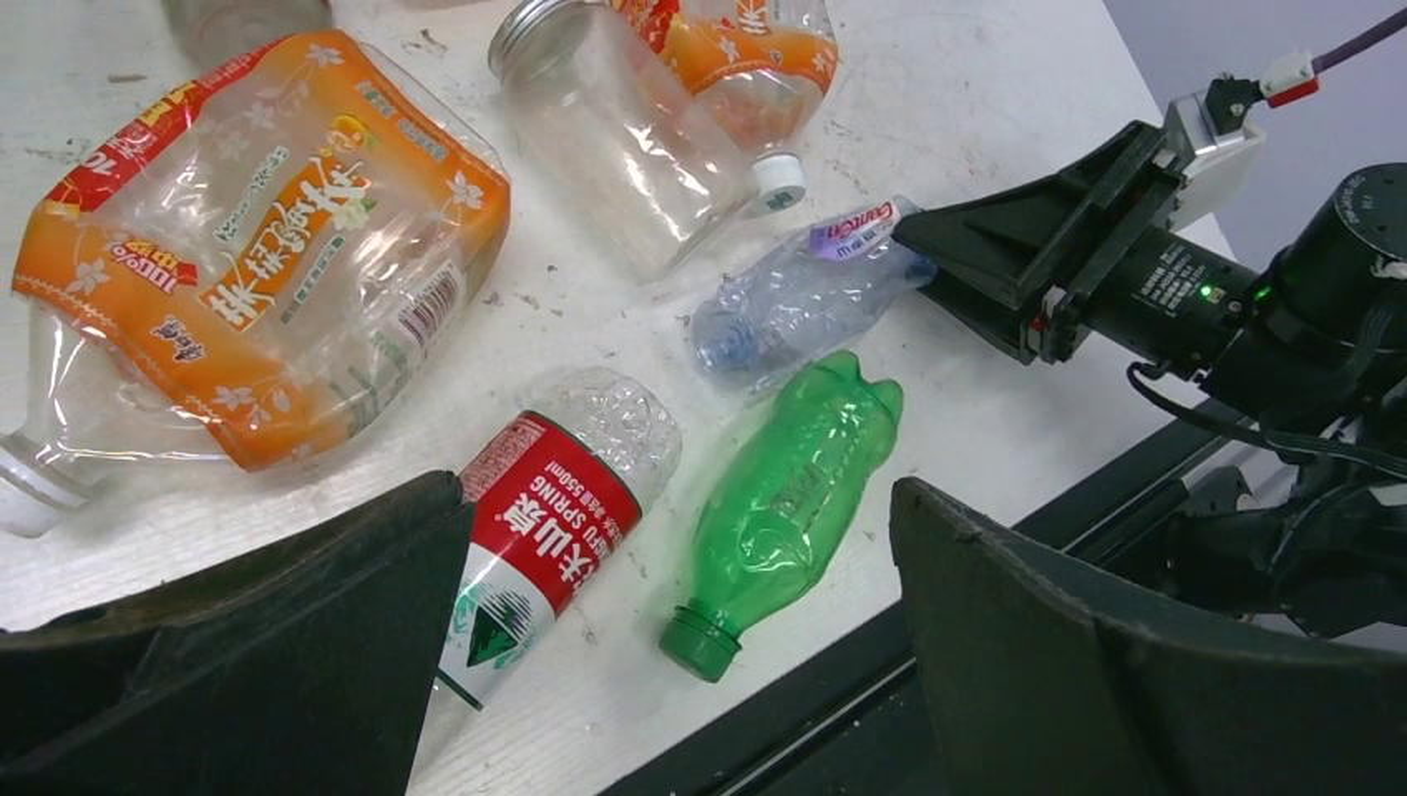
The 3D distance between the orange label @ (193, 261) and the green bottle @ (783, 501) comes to 0.238 metres.
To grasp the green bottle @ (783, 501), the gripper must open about 0.059 metres.
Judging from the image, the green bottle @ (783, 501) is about 0.153 metres long.
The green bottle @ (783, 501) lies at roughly 0.310 metres from the camera.
